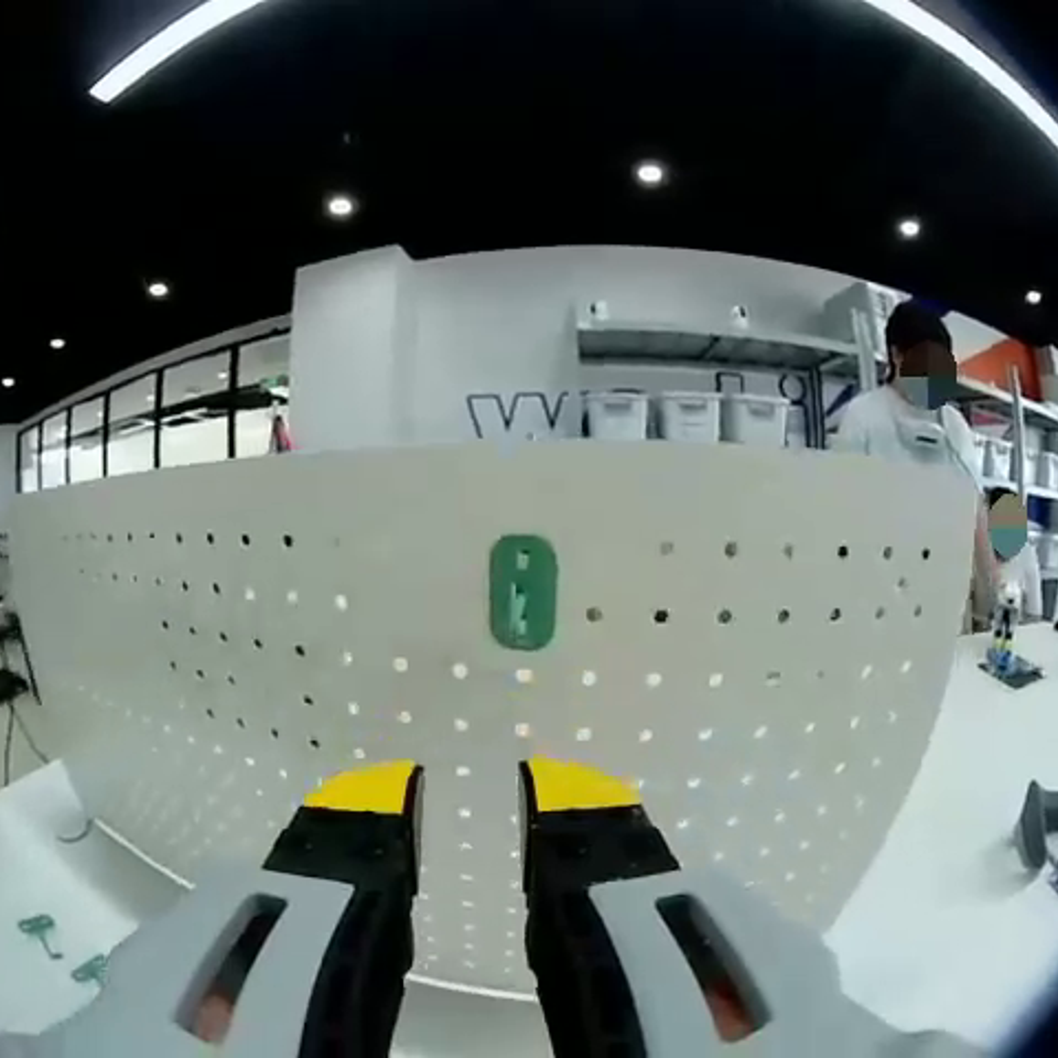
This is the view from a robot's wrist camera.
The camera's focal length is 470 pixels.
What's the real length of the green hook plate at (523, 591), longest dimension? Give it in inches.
1.8 in

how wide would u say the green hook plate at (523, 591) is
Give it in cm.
2.5 cm

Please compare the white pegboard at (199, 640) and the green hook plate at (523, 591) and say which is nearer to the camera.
the green hook plate

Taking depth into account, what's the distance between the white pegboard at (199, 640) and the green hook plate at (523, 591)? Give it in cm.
17.9 cm

